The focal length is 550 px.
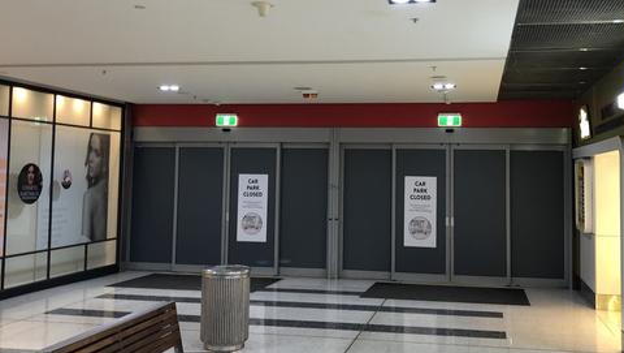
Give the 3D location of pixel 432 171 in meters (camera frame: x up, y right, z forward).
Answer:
(0.09, 2.09, 9.45)

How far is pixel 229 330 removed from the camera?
17.1 ft

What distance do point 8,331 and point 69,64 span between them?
3.20 meters

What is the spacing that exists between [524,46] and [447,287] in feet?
15.0

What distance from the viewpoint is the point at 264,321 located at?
21.4 feet

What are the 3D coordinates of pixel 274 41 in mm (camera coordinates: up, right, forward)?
(1377, -371, 5678)

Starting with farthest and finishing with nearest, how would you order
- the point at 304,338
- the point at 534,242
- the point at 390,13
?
the point at 534,242, the point at 304,338, the point at 390,13

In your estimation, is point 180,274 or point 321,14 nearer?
point 321,14

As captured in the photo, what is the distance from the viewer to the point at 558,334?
5920 mm

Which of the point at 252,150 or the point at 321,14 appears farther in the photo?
the point at 252,150

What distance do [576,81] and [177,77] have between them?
545cm

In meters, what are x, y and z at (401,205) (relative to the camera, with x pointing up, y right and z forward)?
(-0.50, 1.56, 9.52)

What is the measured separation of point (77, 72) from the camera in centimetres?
755

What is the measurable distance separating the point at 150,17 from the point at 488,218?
6389mm

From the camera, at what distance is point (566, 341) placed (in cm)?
561

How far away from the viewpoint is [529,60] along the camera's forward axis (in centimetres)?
618

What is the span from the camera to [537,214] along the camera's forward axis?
8924mm

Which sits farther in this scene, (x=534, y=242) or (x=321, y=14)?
(x=534, y=242)

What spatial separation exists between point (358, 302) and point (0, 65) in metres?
5.51

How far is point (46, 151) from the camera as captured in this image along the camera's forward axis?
8779 mm

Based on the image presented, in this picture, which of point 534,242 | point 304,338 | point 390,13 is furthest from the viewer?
point 534,242

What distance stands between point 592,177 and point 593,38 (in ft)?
9.22

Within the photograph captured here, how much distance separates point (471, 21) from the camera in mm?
4779
